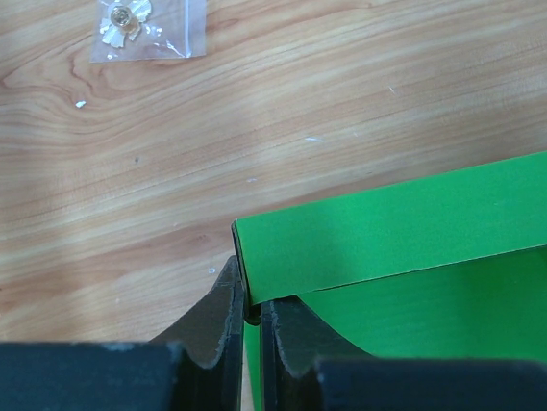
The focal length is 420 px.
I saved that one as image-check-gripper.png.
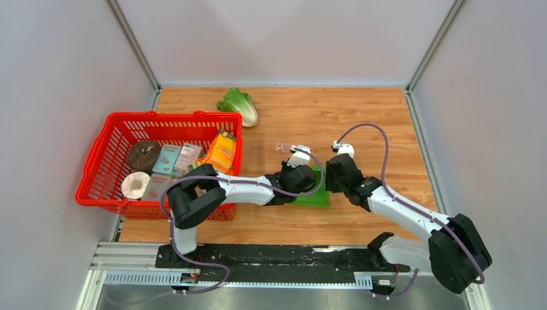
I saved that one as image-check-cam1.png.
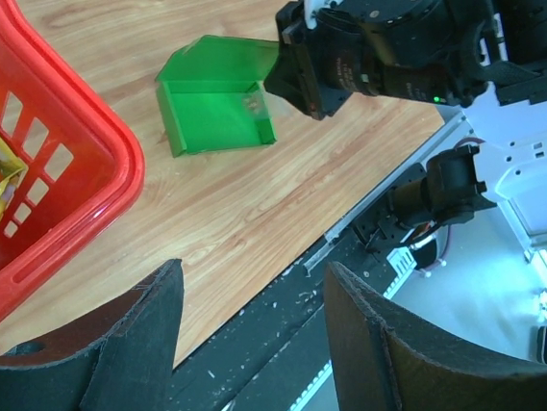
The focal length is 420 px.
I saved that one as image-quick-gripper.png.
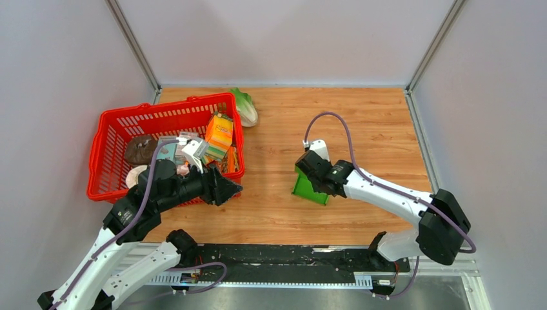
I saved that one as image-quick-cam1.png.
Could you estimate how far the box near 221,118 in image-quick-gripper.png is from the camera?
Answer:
504 mm
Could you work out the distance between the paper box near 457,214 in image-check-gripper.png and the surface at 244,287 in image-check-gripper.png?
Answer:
55 mm
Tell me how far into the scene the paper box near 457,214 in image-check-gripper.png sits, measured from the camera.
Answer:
101 mm
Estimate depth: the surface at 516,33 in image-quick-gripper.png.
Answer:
257 mm
